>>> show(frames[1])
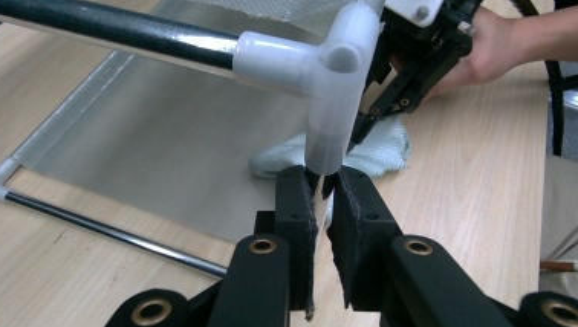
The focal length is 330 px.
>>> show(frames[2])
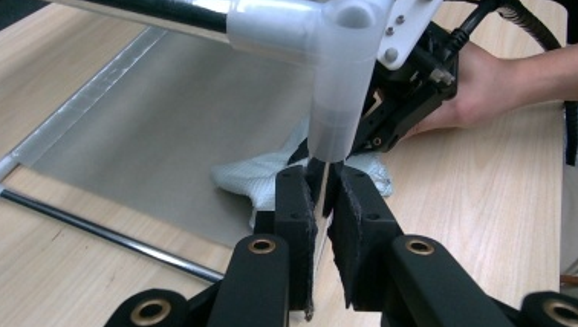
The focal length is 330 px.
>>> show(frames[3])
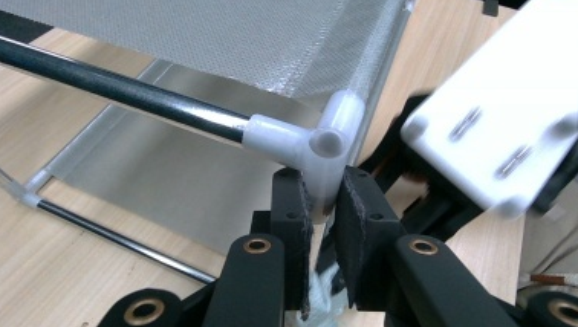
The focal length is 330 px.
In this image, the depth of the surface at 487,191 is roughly 12.2 cm.
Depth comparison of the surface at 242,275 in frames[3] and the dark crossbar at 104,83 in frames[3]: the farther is the dark crossbar at 104,83 in frames[3].
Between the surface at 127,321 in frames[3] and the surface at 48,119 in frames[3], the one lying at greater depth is the surface at 48,119 in frames[3].
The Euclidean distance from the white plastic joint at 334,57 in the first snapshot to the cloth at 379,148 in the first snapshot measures 21.4 cm.
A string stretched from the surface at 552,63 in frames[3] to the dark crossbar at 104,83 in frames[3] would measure 16.3 cm.
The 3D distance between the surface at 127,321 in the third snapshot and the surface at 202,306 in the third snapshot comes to 1.4 cm.
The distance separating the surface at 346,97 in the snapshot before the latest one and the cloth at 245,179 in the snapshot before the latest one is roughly 17.3 cm.
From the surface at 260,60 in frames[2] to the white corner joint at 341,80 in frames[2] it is 31.1 cm.
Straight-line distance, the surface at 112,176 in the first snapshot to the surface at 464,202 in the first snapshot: 30.4 cm.
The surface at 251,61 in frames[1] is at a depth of 7.9 cm.
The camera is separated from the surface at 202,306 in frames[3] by 6.3 cm.
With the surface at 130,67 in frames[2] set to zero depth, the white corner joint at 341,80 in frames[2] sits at -27.9 cm.
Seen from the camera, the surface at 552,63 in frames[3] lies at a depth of 12.5 cm.
